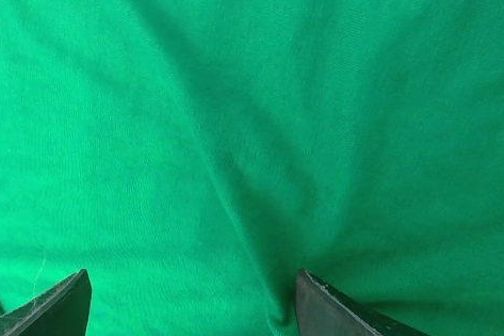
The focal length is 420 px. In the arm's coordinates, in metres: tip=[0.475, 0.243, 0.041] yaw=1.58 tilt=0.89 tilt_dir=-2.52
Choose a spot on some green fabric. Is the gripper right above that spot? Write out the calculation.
Green fabric: pixel (191, 137)
Going straight down, the gripper lands at: (227, 268)
Offset right in the image ≈ -0.016 m
Offset up in the image ≈ 0.052 m
Image right, in the arm's axes = (cos(yaw), sin(yaw)) = (cos(1.58), sin(1.58)) = (-0.009, 1.000)
Image up, in the arm's axes = (-sin(yaw), cos(yaw)) = (-1.000, -0.009)
Move = offset right · image right + offset up · image up = -0.016 · (-0.009, 1.000) + 0.052 · (-1.000, -0.009) = (-0.052, -0.016) m
New position = tip + move = (0.475, 0.243) + (-0.052, -0.016) = (0.423, 0.227) m
Distance to move = √((-0.052)² + (-0.016)²) = 0.054 m
Lined up (within 0.02 m)? 0.054 ≥ 0.02, so no
